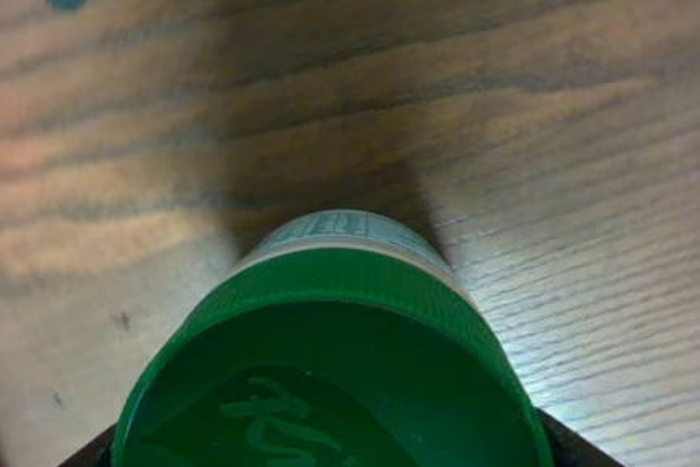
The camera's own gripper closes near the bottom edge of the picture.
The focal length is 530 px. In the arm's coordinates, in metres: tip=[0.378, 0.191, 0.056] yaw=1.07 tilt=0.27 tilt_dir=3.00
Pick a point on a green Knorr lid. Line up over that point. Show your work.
Green Knorr lid: pixel (331, 443)
Where the gripper would land: (316, 463)
Error right in the image ≈ 0.004 m
Error up in the image ≈ 0.012 m
Image right, in the arm's axes = (cos(yaw), sin(yaw)) = (cos(1.07), sin(1.07)) = (0.480, 0.877)
Image up, in the arm's axes = (-sin(yaw), cos(yaw)) = (-0.877, 0.480)
Move = error right * image right + error up * image up = 0.004 * (0.480, 0.877) + 0.012 * (-0.877, 0.480) = (-0.009, 0.009) m
Target = tip + move = (0.378, 0.191) + (-0.009, 0.009) = (0.369, 0.200) m
Length of the move = sqrt((-0.009)^2 + 0.009^2) = 0.013 m
Lined up before moving (within 0.02 m)? 0.013 < 0.02, so yes
